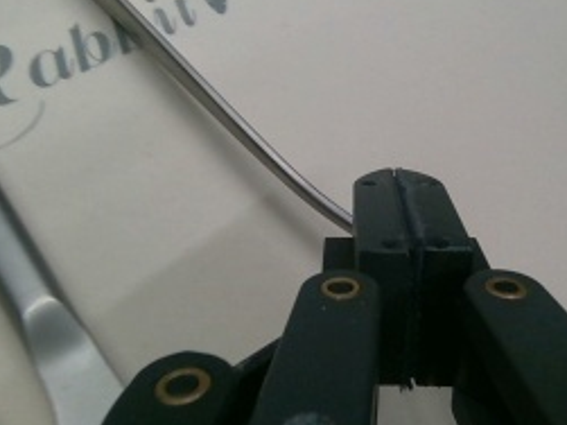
In this image, the depth of the fork near column 211, row 100 is roughly 6.0 inches.
The depth of the spot at column 89, row 62 is 5.9 inches.
The distance of the fork near column 211, row 100 from the spot at column 504, row 152 is about 4.0 inches.
The segment joining the spot at column 46, row 405 and the spot at column 554, row 367 has a length of 3.8 inches.
Of the spot at column 416, row 224 and the spot at column 53, row 358, the one sitting further away is the spot at column 53, row 358.
The depth of the spot at column 554, row 367 is 2.1 inches.
The camera sees the spot at column 504, row 152 at a depth of 6.5 inches.
The distance between the lens and the spot at column 46, row 405 is 4.2 inches.
